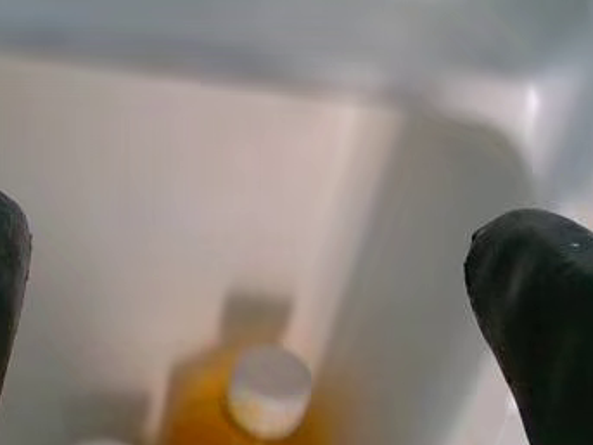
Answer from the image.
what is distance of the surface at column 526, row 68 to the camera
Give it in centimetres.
Looks like 15.8 cm.
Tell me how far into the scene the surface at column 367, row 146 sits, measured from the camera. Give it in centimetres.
It's 23.1 cm away.
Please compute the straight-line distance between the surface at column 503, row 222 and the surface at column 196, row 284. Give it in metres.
They're about 0.182 m apart.
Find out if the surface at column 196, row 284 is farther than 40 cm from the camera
no
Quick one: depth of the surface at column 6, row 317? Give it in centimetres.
Estimated at 8.5 cm.
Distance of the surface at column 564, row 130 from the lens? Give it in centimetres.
Depth: 15.2 cm.
